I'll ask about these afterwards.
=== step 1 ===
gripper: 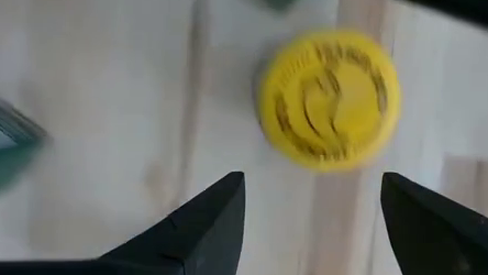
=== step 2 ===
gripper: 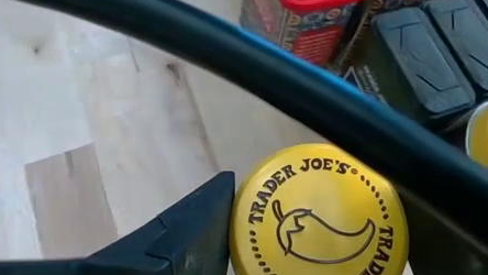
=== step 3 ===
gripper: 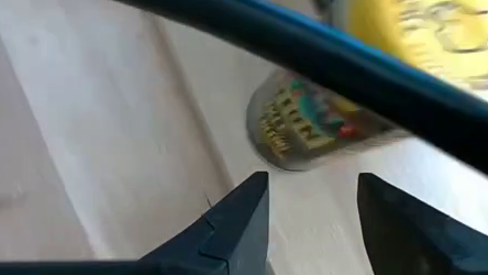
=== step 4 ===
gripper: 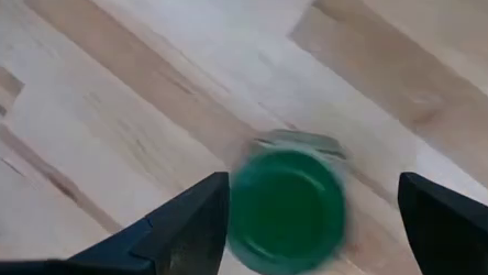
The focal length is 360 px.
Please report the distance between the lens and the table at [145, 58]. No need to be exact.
239 mm
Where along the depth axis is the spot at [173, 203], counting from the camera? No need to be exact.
85 mm
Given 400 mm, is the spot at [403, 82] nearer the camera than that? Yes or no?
yes
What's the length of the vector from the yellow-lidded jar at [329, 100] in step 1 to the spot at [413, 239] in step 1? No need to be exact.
51 mm
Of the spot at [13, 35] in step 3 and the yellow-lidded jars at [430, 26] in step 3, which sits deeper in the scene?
the spot at [13, 35] in step 3
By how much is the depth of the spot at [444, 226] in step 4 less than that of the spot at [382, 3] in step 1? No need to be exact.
137 mm
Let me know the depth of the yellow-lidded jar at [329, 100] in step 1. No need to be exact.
115 mm
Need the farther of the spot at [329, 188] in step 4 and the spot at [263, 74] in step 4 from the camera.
the spot at [263, 74] in step 4
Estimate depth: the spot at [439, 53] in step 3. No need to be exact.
73 mm
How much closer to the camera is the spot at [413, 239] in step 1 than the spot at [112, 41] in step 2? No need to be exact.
215 mm
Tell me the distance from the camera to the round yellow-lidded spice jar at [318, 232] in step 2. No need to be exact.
87 mm
